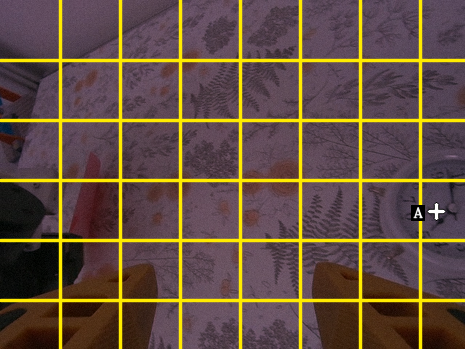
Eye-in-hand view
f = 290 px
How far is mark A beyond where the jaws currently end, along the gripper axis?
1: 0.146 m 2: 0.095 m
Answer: 2: 0.095 m
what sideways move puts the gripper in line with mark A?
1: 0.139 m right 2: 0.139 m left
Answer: 1: 0.139 m right
